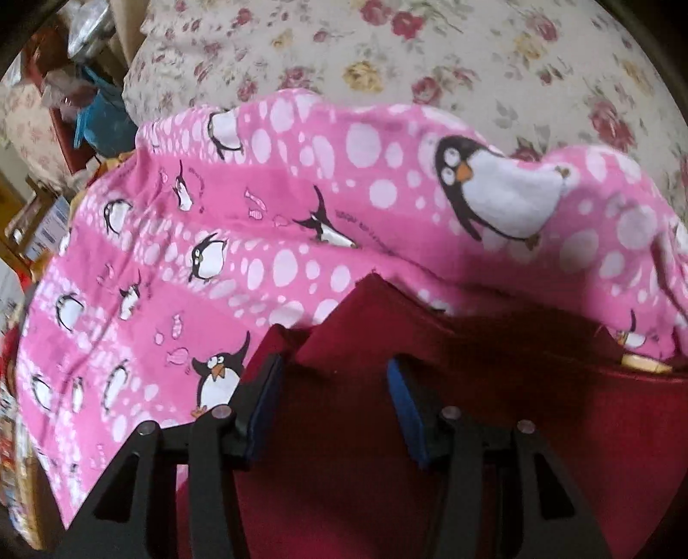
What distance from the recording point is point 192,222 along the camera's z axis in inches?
9.23

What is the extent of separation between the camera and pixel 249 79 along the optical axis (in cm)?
16.6

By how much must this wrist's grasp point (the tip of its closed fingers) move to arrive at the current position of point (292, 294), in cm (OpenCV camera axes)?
(-2.6, -3.6, 3.2)

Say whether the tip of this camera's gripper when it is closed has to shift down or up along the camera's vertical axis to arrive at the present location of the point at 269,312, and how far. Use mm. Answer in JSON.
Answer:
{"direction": "up", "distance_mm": 25}

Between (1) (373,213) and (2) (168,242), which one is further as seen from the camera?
(2) (168,242)

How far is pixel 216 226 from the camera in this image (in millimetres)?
221

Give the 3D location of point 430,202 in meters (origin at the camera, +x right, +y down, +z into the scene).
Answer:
(0.041, -0.038, 0.100)

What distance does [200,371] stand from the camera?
142 mm

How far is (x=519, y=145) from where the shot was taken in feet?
0.270

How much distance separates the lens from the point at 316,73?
0.425ft

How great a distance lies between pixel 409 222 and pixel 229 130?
14.7cm

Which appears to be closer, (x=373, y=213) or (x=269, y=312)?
(x=373, y=213)

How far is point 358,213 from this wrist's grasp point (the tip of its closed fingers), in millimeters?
80

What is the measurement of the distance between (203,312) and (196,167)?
0.485ft

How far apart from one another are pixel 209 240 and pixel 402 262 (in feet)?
0.569

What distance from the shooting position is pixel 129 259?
0.239 meters

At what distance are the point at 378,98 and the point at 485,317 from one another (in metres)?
0.125

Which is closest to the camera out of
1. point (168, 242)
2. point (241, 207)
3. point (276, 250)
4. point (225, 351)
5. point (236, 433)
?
point (236, 433)

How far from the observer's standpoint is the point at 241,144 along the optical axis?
0.523 feet

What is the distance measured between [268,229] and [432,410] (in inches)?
6.44

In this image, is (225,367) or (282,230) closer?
(225,367)

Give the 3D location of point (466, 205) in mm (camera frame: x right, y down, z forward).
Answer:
(52, -34, 88)

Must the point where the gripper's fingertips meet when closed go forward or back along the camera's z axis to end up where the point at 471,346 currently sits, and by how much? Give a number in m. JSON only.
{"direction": "back", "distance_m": 0.032}

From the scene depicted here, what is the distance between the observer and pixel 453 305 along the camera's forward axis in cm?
11.3

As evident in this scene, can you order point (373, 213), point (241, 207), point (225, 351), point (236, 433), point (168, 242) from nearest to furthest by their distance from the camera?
point (236, 433) → point (373, 213) → point (225, 351) → point (241, 207) → point (168, 242)

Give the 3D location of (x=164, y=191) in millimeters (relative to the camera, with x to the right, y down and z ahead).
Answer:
(-206, -126, 258)

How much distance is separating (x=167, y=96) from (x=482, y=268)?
1.403 ft
